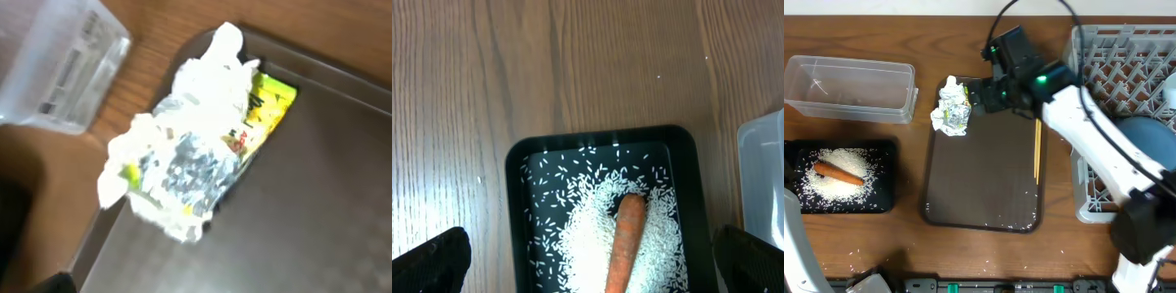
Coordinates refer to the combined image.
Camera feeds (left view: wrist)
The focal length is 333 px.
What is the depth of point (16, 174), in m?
0.326
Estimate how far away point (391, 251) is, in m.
0.243
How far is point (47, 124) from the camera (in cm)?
26.1
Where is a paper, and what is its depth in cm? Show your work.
Position in the image: (191, 162)
Endpoints: (138, 215), (241, 63)
Apparent size = sqrt((241 - 138)**2 + (215 - 63)**2) = 184 px
True size ~ 14.6 cm
Distance from the camera = focal length * true size / apparent size = 333 * 14.6 / 184 = 26.4 cm
